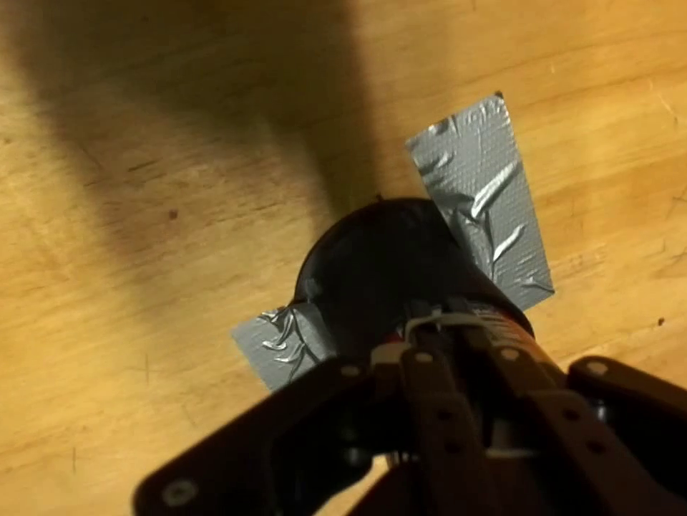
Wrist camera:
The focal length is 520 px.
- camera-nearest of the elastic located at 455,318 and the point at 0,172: the elastic located at 455,318
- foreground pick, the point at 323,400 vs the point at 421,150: the point at 323,400
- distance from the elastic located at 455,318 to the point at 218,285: 5.1 in
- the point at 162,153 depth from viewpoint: 8.4 in
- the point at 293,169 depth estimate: 9.0 in
